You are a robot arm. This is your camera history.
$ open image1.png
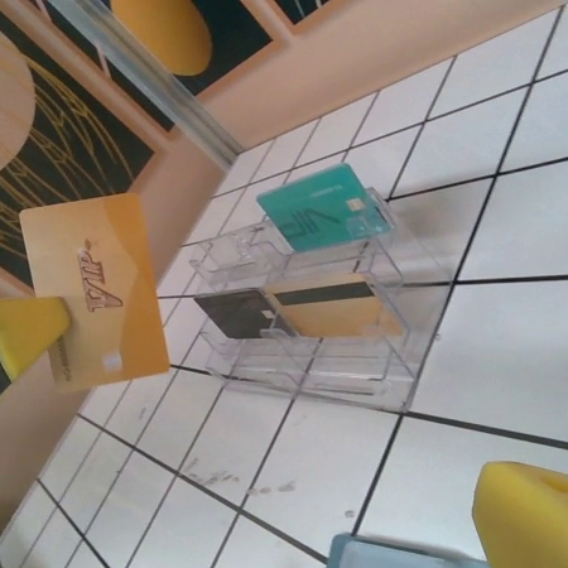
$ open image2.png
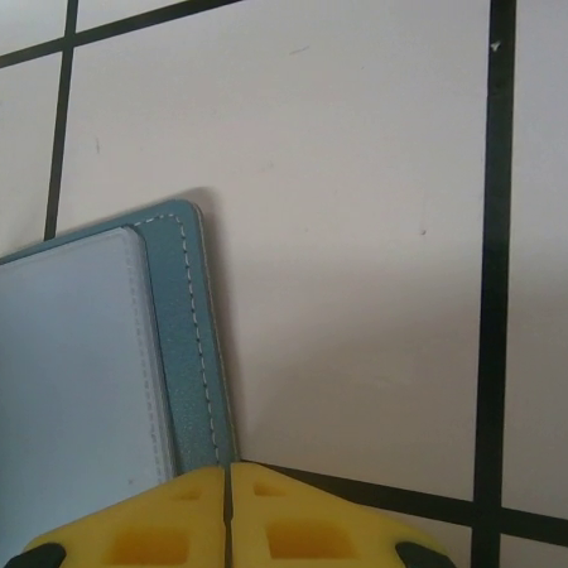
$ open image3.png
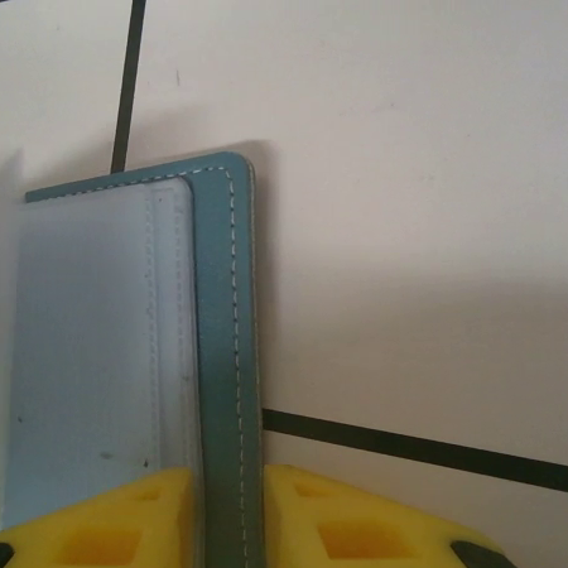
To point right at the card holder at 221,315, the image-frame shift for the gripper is up.
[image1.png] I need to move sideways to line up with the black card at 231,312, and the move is 8 mm to the right.
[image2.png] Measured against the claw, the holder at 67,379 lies left.
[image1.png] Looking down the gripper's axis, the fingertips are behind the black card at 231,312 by 310 mm.
